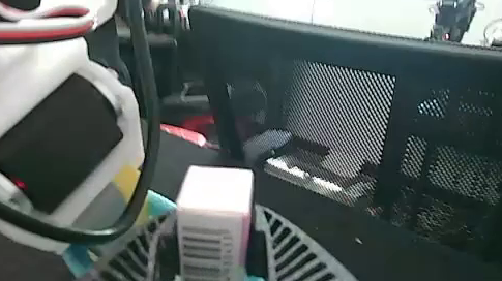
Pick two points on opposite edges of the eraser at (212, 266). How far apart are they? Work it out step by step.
Physical size ≈ 1.7 cm
Edge pixels: (179, 264), (245, 269)
Size in pixels = sqrt((245 - 179)^2 + (269 - 264)^2) = 66 px
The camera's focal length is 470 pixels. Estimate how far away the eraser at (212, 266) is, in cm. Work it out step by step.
Depth = focal length * physical size / size in pixels = 470 * 1.7 / 66 = 12.1 cm
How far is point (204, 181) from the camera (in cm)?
12.4
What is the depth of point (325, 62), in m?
0.47
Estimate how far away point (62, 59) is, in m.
0.12
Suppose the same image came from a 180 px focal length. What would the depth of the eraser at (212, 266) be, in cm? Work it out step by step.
Depth = focal length * physical size / size in pixels = 180 * 1.7 / 66 = 4.6 cm
